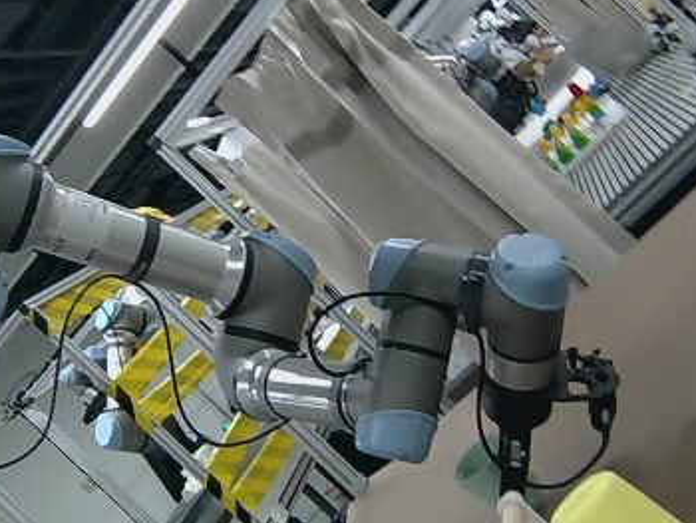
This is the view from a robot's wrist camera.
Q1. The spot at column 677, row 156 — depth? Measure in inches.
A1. 83.2

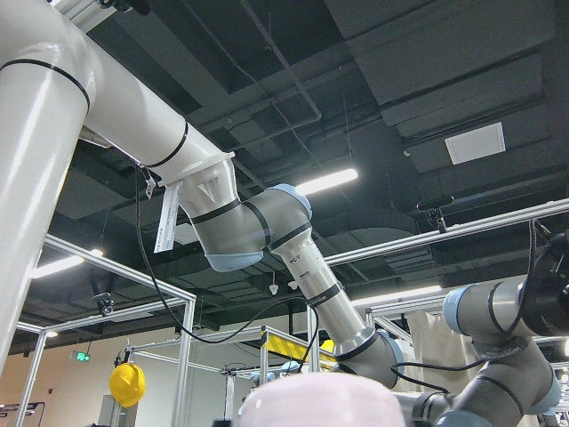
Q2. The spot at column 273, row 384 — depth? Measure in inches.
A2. 7.7

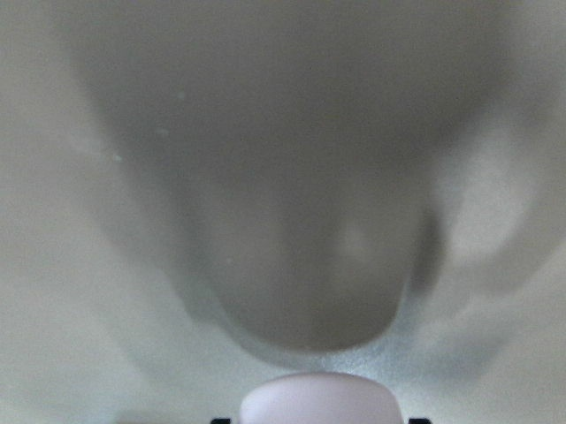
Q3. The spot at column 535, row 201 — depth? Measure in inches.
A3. 3.7

